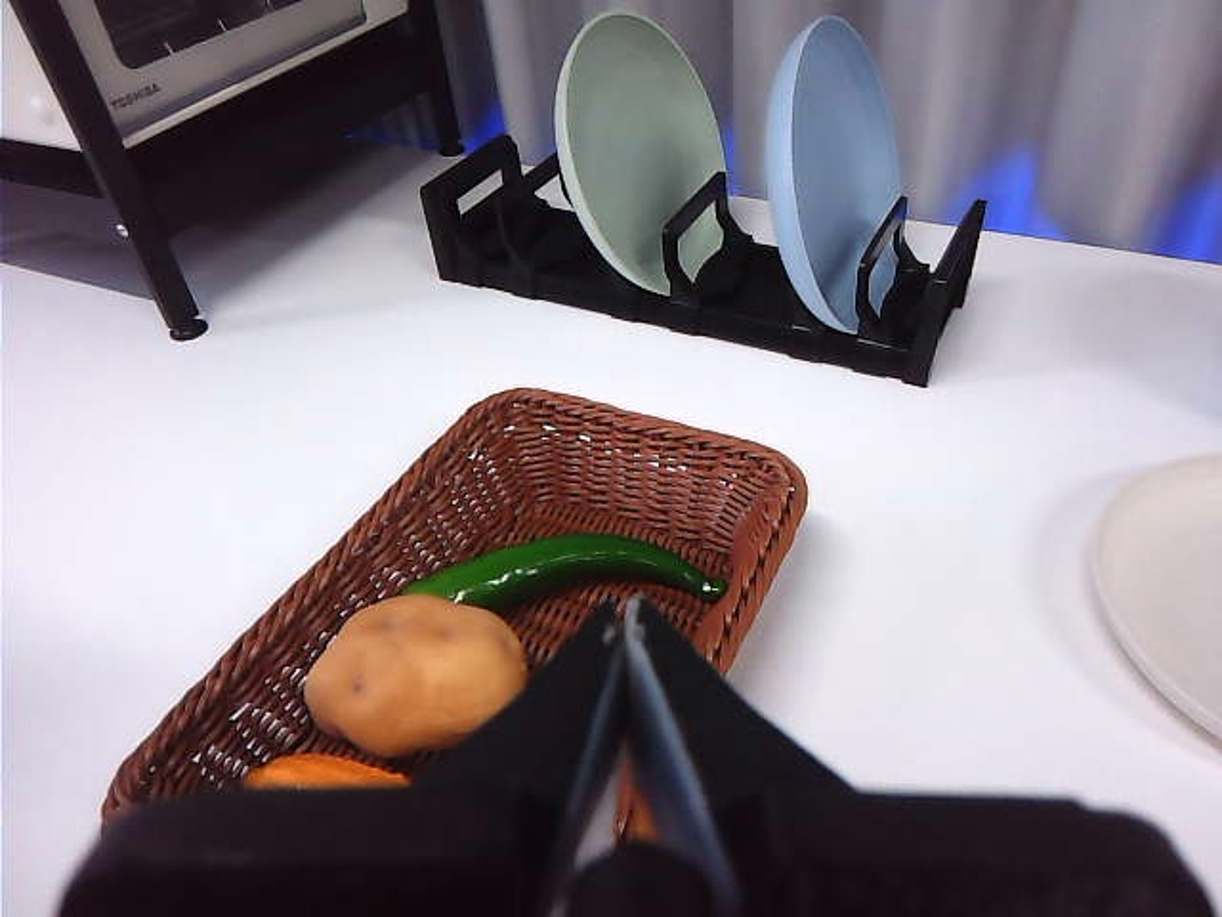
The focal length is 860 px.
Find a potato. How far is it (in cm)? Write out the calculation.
Position in the image: (422, 667)
Opposite edges: (335, 735), (489, 613)
Size in pixels = √((489 − 335)² + (735 − 613)²) = 196 px
True size ≈ 7.8 cm
Depth = focal length × true size / size in pixels = 860 × 7.8 / 196 = 34.2 cm
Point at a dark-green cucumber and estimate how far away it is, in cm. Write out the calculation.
Position in the image: (506, 577)
Opposite edges: (424, 577), (691, 565)
Size in pixels = √((691 − 424)² + (577 − 565)²) = 267 px
True size ≈ 13.2 cm
Depth = focal length × true size / size in pixels = 860 × 13.2 / 267 = 42.5 cm
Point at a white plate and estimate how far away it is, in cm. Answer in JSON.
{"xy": [1159, 530], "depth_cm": 46.2}
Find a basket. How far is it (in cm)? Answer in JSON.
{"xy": [537, 463], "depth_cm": 50.1}
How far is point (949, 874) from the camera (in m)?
0.052
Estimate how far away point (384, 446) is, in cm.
57.7
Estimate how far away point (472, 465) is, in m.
0.477
